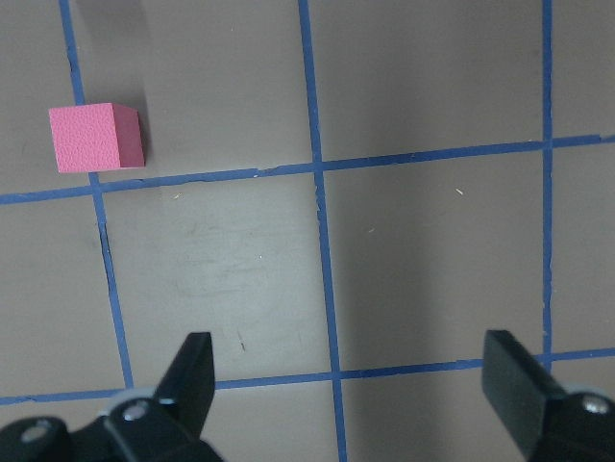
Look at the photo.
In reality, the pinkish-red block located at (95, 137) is 81 mm wide.
